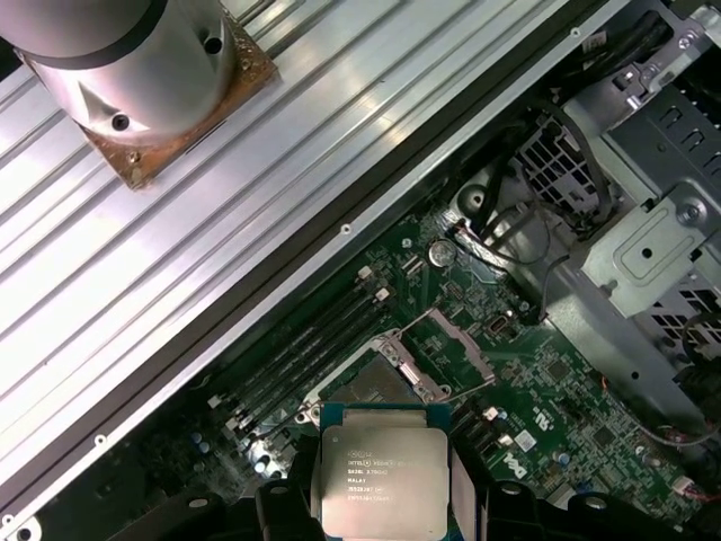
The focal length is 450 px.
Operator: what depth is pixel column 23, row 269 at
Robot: About 361 mm
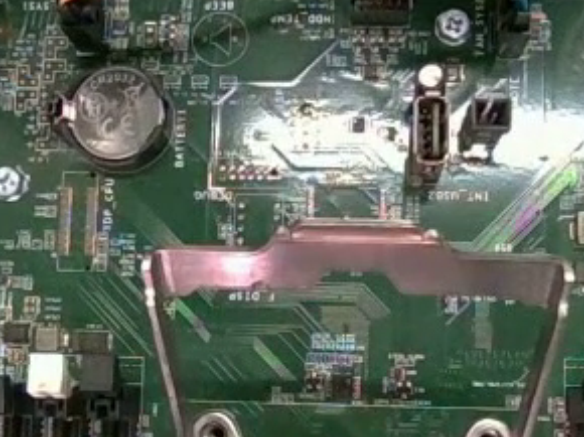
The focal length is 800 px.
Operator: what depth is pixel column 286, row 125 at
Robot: About 174 mm
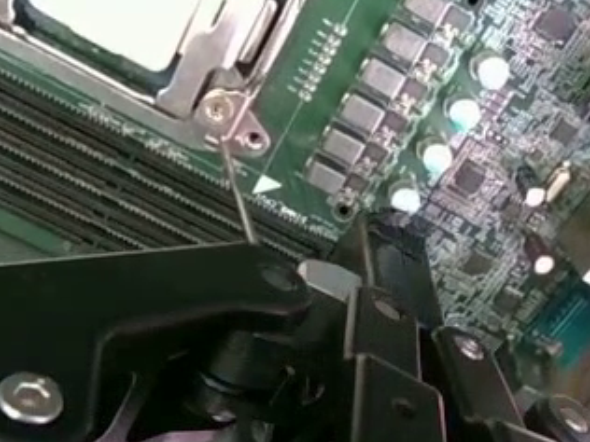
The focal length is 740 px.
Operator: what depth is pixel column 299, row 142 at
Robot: About 209 mm
